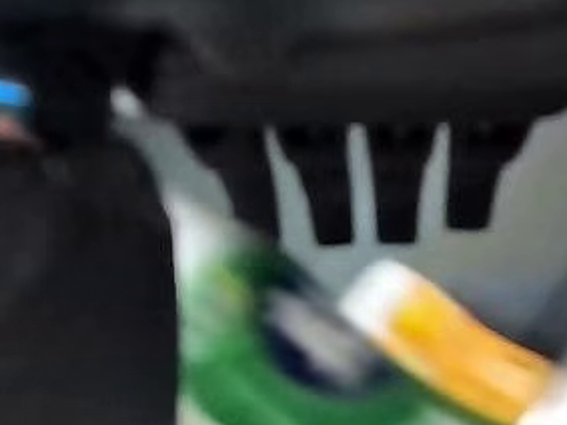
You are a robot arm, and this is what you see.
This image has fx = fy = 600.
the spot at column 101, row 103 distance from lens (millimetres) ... 69
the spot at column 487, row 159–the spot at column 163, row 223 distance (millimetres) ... 62
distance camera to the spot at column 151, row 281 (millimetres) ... 74
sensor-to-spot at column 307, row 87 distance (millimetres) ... 66
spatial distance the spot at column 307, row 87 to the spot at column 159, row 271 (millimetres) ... 29
